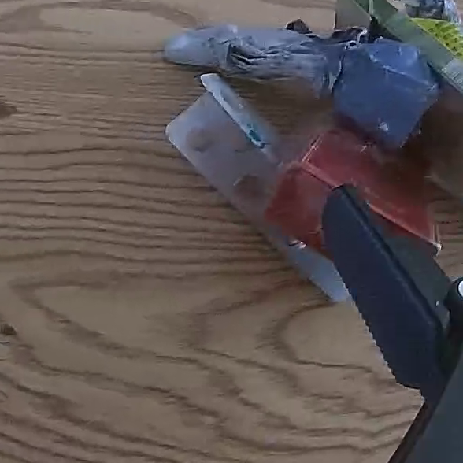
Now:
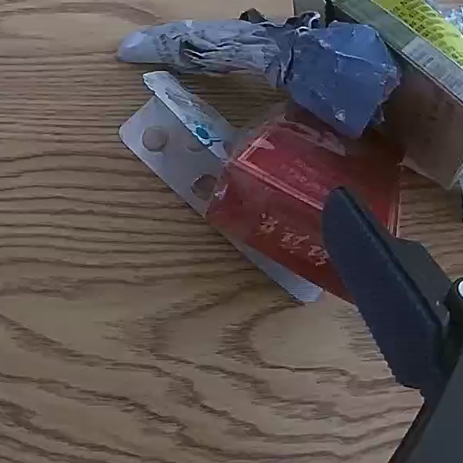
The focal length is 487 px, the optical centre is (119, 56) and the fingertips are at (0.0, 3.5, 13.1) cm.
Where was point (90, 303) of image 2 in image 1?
[132, 297]
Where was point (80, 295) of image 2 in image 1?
[122, 289]
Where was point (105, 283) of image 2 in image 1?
[147, 278]
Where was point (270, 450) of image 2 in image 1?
[299, 442]
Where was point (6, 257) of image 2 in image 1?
[48, 249]
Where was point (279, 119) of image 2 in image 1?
[328, 127]
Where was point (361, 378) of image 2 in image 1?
[382, 375]
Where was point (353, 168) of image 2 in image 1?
[390, 177]
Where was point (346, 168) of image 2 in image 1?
[384, 177]
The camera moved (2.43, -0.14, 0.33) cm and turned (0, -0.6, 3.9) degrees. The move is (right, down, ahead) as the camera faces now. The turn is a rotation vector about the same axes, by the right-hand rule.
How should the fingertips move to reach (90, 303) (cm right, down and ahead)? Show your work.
Same point in image 1: (132, 297)
Lens distortion: too large to triangulate
Depth by eye ≈ 16.4 cm
Right of the camera ≈ -1.1 cm
Down from the camera ≈ 9.2 cm
Offset = (right, down, depth) - fingertips = (-1.1, 9.2, 16.4) - (0.0, 3.5, 13.1) = (-1.1, 5.7, 3.3) cm
Between the fingers? no
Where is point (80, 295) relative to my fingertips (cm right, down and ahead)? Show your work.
Same point in image 1: (122, 289)
Lens distortion: too large to triangulate
Depth by eye ≈ 16.6 cm
Right of the camera ≈ -1.4 cm
Down from the camera ≈ 8.9 cm
Offset = (right, down, depth) - fingertips = (-1.4, 8.9, 16.6) - (0.0, 3.5, 13.1) = (-1.4, 5.4, 3.5) cm
Between the fingers? no
